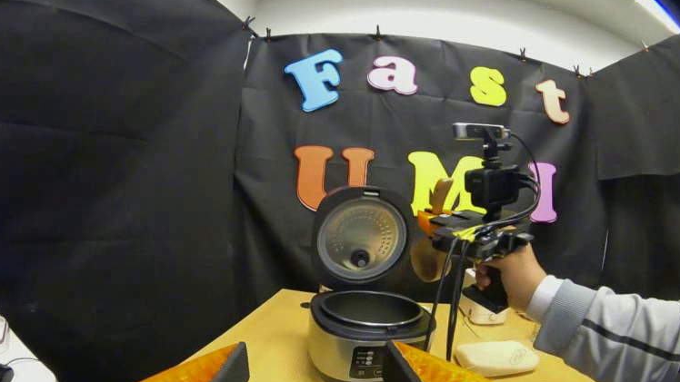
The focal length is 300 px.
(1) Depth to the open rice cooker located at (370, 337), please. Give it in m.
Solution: 0.376
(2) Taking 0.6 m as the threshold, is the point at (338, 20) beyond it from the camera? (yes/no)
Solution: yes
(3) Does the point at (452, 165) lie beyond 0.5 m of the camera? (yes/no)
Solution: yes
